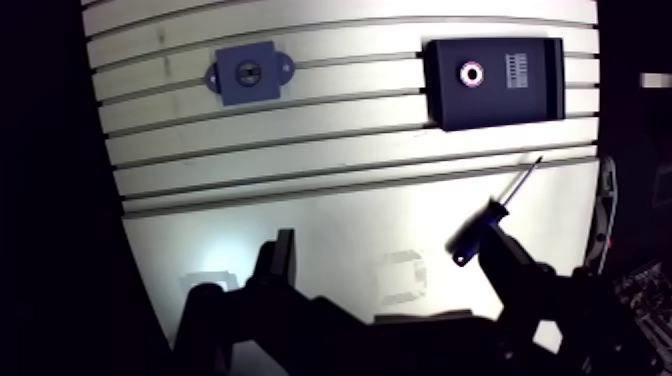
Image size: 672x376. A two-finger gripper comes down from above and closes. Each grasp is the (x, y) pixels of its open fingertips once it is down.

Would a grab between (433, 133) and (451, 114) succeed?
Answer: Yes

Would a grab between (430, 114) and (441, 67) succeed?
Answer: No

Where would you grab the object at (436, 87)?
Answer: [[424, 114], [448, 95]]

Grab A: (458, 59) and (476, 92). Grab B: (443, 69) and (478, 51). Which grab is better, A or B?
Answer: A

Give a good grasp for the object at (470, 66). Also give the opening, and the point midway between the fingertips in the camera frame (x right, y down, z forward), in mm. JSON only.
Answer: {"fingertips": [[468, 94], [469, 53]], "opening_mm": 57, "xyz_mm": [205, -164, 489]}

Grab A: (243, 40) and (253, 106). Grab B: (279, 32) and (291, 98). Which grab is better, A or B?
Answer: A

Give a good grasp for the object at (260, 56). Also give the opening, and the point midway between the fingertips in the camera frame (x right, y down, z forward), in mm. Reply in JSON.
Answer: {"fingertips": [[243, 40], [252, 106]], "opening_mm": 90, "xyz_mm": [-95, -154, 478]}

